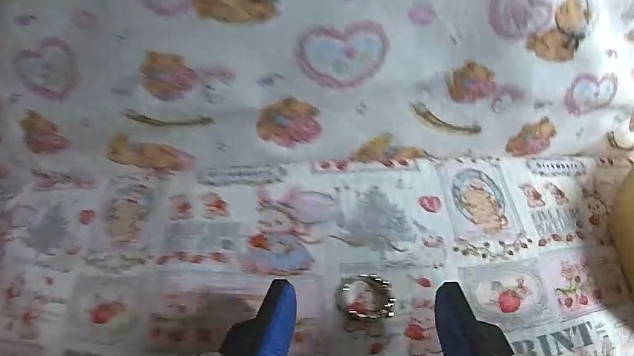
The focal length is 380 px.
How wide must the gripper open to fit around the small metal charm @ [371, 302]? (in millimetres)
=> 23mm.
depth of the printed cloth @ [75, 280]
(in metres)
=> 0.132m.
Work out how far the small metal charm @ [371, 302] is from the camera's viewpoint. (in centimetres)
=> 14.5cm.
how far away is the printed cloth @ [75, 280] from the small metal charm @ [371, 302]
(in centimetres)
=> 13.5cm.
